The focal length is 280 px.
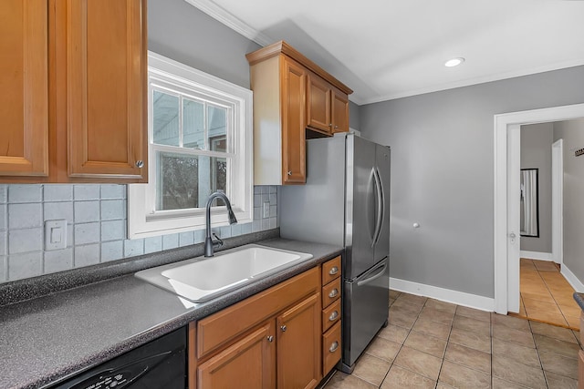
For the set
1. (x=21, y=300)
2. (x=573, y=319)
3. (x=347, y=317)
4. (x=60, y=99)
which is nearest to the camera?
(x=60, y=99)

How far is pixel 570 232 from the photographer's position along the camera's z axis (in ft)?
12.5

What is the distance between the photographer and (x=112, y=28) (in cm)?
103

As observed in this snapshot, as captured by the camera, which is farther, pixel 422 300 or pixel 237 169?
pixel 422 300

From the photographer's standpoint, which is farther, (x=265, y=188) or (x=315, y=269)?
(x=265, y=188)

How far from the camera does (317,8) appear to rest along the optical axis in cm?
181

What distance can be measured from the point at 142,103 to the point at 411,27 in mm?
1929

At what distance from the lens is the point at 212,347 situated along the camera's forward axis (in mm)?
1079

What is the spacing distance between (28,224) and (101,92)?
0.64 metres

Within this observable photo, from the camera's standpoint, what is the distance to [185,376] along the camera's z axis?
39.4 inches

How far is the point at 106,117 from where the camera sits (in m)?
1.01

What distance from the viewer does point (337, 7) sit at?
180 centimetres

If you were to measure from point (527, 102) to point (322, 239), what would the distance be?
2.51 m

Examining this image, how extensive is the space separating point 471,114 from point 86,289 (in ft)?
11.8

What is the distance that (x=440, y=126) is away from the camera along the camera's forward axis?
3182 millimetres

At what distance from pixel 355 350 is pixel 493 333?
4.65ft

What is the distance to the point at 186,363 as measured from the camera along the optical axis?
3.29 feet

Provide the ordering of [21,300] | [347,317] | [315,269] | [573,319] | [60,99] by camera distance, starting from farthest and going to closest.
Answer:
[573,319] → [347,317] → [315,269] → [21,300] → [60,99]

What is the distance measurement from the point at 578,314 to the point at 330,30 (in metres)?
3.64

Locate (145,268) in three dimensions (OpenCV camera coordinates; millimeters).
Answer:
(-784, 396, 1482)

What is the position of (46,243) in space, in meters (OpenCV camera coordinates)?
(-1.04, 0.21, 1.17)

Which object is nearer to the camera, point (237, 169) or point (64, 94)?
point (64, 94)

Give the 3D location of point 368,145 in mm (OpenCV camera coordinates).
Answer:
(590, -382, 2145)
